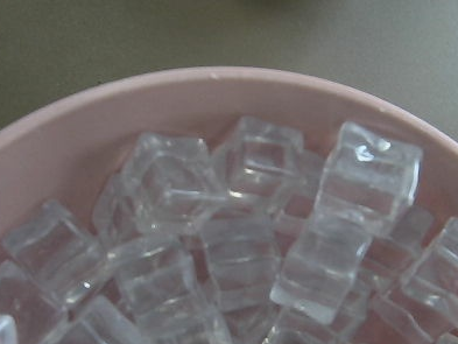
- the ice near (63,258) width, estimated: 27 mm.
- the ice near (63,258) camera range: 155 mm.
